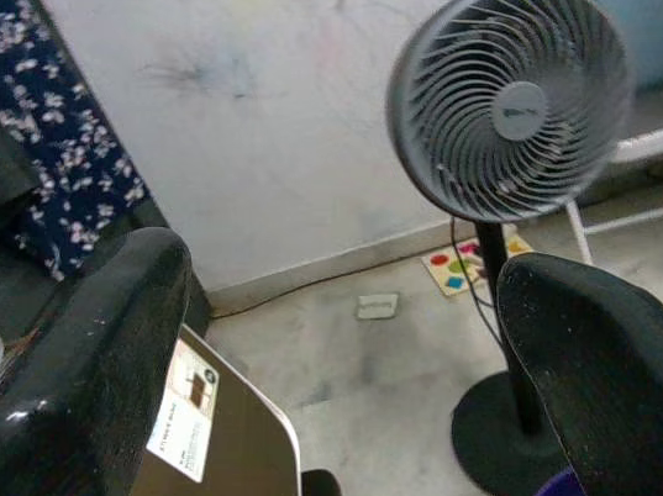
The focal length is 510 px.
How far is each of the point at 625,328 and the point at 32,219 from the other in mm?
947

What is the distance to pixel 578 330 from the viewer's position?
0.260 ft

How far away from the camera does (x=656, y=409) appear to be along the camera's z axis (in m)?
0.064

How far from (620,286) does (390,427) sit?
1.035m

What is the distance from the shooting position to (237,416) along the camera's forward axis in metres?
0.393

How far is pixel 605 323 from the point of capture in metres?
0.073

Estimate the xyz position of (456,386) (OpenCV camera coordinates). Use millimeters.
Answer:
(262, 294, 1079)

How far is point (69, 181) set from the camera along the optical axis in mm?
980

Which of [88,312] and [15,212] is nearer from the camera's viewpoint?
[88,312]

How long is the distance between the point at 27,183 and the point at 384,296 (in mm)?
910

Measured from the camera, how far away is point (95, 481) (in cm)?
6.2

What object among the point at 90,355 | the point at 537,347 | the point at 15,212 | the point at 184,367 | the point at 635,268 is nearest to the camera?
the point at 90,355

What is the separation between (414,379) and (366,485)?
0.259 meters

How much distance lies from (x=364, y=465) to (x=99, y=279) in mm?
1017

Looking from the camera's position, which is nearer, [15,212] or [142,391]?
[142,391]

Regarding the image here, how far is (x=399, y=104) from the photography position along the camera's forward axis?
0.531 m

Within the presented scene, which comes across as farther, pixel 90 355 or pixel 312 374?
pixel 312 374

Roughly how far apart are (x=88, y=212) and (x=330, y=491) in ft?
2.496

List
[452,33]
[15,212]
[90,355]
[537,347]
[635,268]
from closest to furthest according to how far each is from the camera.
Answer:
[90,355], [537,347], [452,33], [15,212], [635,268]

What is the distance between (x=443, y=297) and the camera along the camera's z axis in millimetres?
1313

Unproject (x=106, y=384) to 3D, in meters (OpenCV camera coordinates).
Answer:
(-0.028, 0.017, 0.062)

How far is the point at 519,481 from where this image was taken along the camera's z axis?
872 millimetres

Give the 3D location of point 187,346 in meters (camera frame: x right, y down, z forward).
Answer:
(-0.111, 0.075, 0.384)
